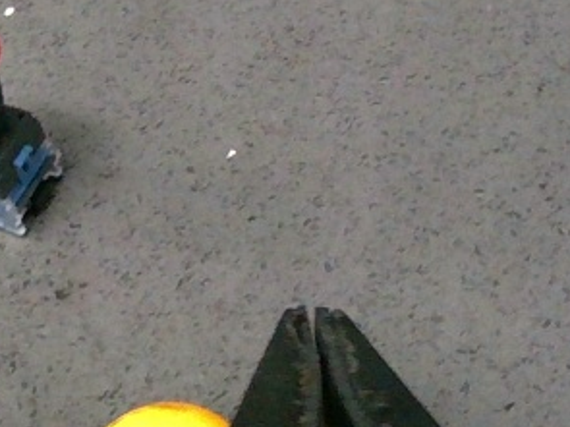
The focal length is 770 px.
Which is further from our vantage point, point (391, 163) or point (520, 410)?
point (391, 163)

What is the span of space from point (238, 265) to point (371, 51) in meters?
0.116

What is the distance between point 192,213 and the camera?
281 mm

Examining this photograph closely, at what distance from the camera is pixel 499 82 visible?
1.038ft

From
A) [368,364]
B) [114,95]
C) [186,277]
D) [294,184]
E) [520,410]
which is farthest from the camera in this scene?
[114,95]

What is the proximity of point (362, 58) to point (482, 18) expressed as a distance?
58mm

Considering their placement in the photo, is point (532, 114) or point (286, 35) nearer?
point (532, 114)

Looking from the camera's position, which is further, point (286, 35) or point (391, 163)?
point (286, 35)

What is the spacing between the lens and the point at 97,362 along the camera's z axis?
0.250m

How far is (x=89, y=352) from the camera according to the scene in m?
0.251

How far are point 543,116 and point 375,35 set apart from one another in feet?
0.251

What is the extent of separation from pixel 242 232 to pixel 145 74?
0.291 feet

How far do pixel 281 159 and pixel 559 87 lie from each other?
11.7 centimetres

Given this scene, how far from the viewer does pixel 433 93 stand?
0.313 meters

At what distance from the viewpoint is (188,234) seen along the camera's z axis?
27.6cm

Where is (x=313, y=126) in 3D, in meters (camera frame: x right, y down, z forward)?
(0.011, -0.034, 0.303)

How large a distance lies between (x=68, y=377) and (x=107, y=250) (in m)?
0.048

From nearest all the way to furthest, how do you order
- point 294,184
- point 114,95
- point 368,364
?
point 368,364, point 294,184, point 114,95

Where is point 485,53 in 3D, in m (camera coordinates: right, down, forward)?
(0.084, -0.067, 0.325)

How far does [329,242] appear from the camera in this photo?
27.5 cm

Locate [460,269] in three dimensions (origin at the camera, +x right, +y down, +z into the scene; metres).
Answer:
(0.060, 0.019, 0.270)

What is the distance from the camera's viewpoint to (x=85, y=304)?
0.856 ft

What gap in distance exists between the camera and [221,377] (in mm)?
248
